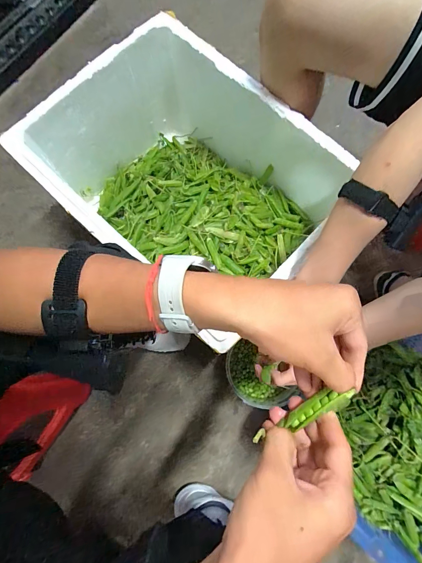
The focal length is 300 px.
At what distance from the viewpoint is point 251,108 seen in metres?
0.640

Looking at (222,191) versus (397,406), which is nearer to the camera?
(397,406)

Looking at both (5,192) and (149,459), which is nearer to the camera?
(149,459)

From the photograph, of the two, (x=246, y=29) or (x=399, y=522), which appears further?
(x=246, y=29)

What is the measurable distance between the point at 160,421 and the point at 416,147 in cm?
76.1

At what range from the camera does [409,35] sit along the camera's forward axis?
1.478 ft

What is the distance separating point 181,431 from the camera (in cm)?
75.5

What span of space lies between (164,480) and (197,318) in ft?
2.244

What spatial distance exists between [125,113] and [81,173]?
18.6cm

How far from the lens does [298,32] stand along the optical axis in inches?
18.66

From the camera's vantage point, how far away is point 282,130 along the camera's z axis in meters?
0.615

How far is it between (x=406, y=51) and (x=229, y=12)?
2.999ft

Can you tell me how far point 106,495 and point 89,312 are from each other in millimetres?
690

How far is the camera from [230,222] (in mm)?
689

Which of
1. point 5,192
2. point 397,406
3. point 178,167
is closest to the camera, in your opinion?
point 397,406

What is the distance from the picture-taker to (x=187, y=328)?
22.7 cm

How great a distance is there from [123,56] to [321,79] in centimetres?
40.3

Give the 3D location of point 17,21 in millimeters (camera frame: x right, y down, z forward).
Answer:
(-588, -788, 920)

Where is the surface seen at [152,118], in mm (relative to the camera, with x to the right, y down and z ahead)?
(-160, -441, 814)

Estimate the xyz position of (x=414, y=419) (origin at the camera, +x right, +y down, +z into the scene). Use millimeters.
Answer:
(392, 267, 562)

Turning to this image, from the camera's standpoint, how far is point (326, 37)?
47.5cm

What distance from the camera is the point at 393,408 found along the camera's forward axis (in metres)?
0.596

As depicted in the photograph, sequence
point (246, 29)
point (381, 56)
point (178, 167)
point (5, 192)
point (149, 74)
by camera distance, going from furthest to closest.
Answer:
point (246, 29) → point (5, 192) → point (178, 167) → point (149, 74) → point (381, 56)
